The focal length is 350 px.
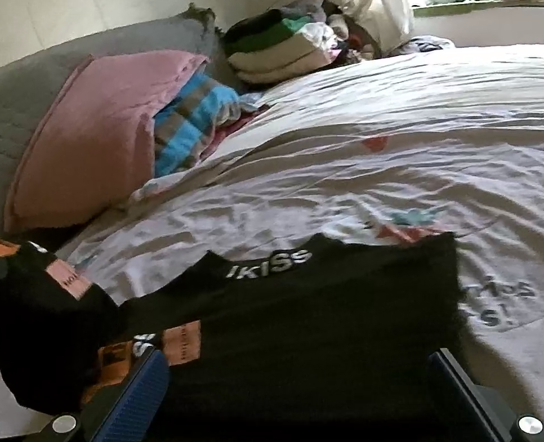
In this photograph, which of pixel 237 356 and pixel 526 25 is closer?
pixel 237 356

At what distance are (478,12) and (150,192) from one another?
2650mm

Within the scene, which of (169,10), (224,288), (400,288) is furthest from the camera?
(169,10)

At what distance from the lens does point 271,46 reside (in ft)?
5.368

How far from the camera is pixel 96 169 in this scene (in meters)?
0.690

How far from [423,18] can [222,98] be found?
209.2cm

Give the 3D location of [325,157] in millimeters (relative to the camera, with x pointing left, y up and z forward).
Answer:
(-87, 105, 558)

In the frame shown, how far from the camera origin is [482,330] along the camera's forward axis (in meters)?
0.205

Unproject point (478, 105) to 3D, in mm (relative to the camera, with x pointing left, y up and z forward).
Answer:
(-408, 246, 580)

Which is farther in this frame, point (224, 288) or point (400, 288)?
point (224, 288)

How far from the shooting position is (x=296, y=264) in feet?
1.162

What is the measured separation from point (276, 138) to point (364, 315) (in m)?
0.470

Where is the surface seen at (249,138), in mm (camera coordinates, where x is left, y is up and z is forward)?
(63, 224, 914)

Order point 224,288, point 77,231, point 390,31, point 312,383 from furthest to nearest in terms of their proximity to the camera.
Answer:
point 390,31
point 77,231
point 224,288
point 312,383

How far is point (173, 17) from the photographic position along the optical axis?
160.0 cm

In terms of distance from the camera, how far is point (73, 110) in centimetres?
77.3

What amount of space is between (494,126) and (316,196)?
30.7 cm

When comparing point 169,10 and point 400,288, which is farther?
point 169,10

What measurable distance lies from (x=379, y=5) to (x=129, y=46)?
1.732 metres

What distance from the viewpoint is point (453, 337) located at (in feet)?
0.657

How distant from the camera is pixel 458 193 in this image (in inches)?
13.87

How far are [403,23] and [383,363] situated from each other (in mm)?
2435

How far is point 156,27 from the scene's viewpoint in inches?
56.15
